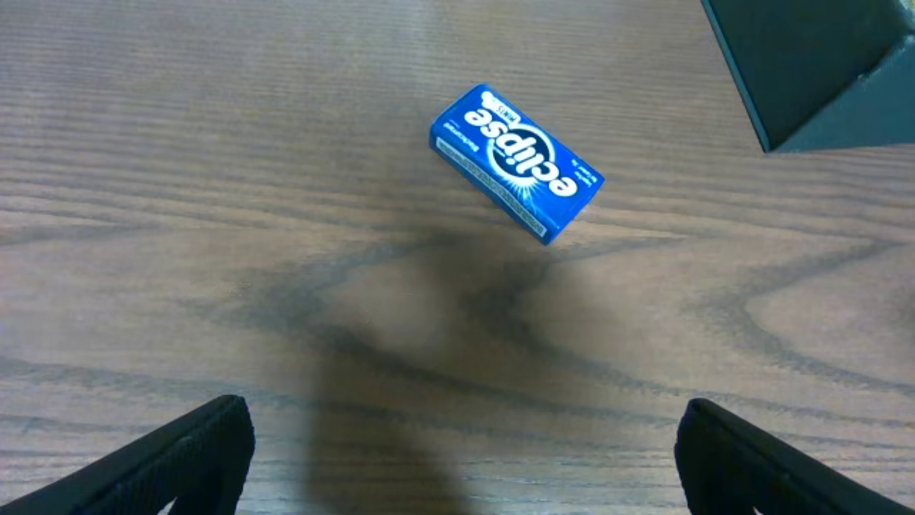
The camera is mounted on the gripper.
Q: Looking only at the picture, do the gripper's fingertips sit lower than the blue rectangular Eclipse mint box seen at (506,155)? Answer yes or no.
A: yes
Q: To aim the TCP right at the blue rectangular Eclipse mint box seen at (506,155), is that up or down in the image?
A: up
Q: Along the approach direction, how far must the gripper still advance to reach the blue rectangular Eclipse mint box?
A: 5.5 inches
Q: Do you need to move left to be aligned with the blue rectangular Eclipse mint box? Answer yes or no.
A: no
